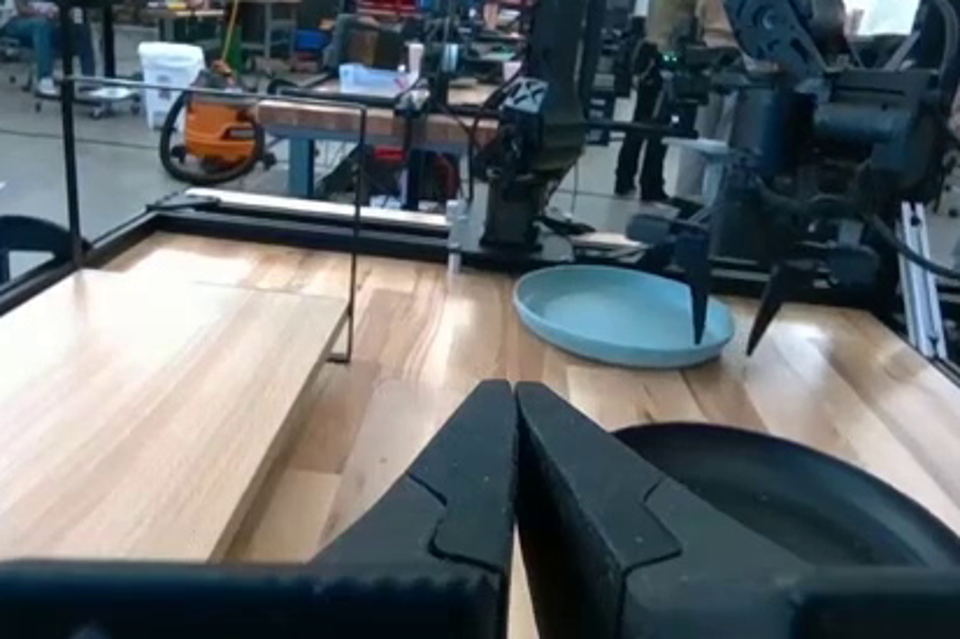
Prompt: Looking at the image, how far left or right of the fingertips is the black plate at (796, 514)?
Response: 17.6 cm right

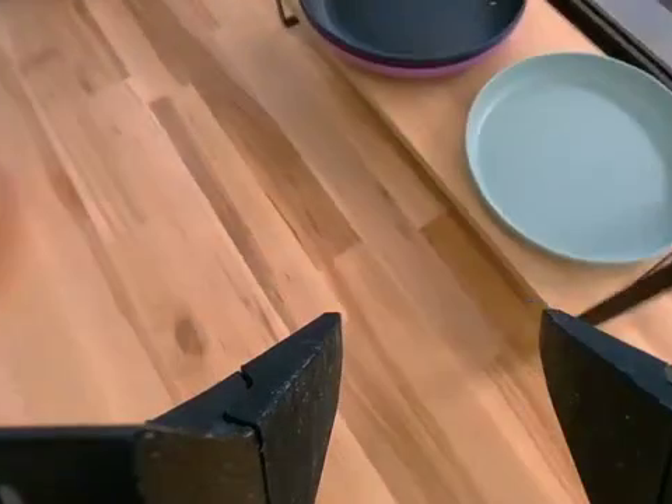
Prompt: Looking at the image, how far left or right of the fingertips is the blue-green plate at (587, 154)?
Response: 13.6 cm right

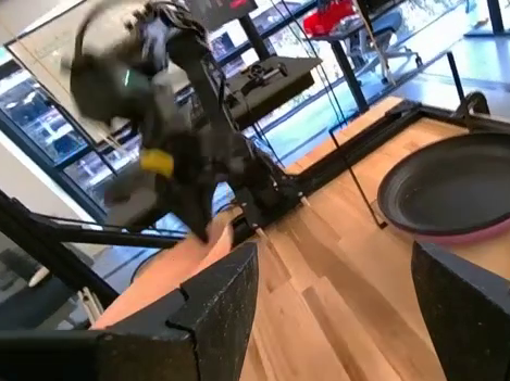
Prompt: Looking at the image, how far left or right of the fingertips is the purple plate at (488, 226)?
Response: 17.5 cm right

